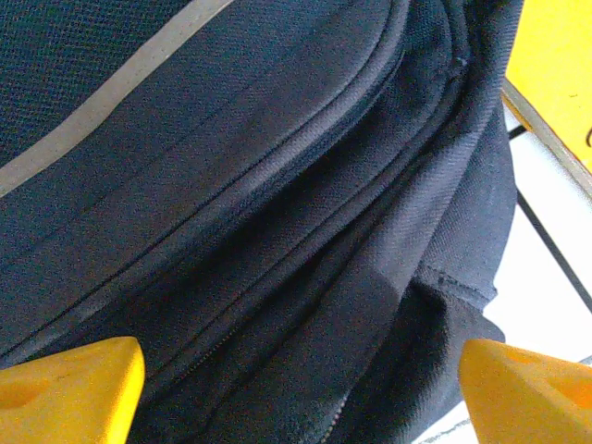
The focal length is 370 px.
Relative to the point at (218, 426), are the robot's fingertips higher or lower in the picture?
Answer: higher
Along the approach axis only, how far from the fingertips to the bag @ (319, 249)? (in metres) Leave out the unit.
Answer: 0.019
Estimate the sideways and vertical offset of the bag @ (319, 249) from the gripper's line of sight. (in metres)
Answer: 0.005 to the right, then 0.021 up
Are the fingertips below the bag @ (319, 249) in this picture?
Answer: yes
